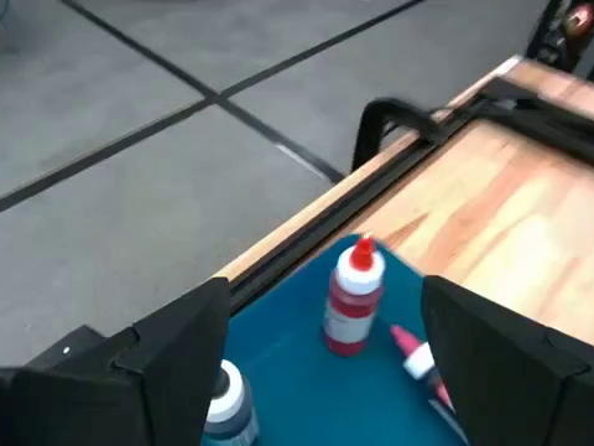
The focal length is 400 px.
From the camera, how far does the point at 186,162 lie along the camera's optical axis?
1.719m

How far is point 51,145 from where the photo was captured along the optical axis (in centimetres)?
177.9

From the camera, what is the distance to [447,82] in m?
2.211

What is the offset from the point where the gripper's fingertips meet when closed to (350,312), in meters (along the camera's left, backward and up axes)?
(-0.026, -0.151, -0.038)

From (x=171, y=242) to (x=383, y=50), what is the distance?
70.14 inches

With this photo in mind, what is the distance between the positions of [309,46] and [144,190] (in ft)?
4.726

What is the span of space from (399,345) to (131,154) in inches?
67.06

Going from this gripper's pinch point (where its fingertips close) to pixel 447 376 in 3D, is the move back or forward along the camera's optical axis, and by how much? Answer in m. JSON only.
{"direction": "back", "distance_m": 0.018}

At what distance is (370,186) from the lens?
0.419 metres

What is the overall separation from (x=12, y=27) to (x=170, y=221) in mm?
2093

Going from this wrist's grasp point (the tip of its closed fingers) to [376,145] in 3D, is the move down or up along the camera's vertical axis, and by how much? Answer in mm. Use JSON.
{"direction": "up", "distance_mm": 118}

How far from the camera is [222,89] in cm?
210.8

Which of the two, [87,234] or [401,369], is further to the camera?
[87,234]

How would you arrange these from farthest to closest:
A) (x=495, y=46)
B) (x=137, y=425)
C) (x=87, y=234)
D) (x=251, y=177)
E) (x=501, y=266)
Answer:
1. (x=495, y=46)
2. (x=251, y=177)
3. (x=87, y=234)
4. (x=501, y=266)
5. (x=137, y=425)

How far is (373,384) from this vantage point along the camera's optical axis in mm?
294

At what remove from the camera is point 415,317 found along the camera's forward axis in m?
0.299

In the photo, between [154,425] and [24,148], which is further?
[24,148]

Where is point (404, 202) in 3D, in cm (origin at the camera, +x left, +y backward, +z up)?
(-11.2, -42.2, 2.1)

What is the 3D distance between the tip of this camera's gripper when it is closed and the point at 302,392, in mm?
207

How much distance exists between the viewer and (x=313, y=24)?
2.658 metres

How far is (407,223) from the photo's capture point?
402mm

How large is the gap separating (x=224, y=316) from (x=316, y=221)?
280 millimetres

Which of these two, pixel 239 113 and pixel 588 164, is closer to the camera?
pixel 588 164

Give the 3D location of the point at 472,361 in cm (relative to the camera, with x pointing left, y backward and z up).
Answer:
(-3.5, -8.1, -2.8)

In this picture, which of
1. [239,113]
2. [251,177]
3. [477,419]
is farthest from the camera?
[239,113]

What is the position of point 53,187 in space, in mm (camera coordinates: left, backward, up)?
(987, -1608, 143)

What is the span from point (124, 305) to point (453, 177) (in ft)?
3.731
